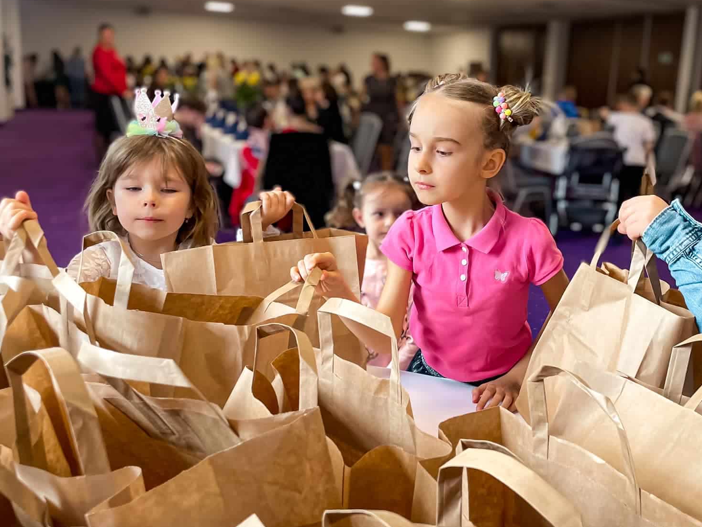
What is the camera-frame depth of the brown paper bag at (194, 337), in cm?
89.5
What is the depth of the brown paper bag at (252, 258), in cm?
110.7
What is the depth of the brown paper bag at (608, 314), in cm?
90.5
